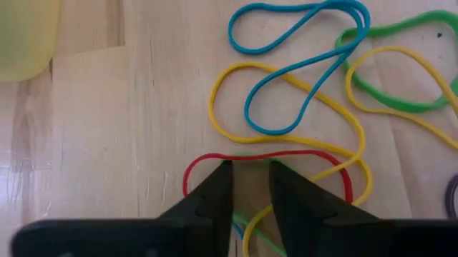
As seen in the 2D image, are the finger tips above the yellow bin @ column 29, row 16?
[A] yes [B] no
[B]
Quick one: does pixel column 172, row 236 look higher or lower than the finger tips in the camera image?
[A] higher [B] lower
[B]
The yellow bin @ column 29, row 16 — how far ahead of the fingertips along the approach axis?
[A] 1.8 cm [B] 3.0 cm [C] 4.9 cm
[B]
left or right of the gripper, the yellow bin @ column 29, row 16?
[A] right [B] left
[B]
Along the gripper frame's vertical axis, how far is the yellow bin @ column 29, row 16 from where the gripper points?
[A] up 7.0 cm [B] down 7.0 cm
[A]
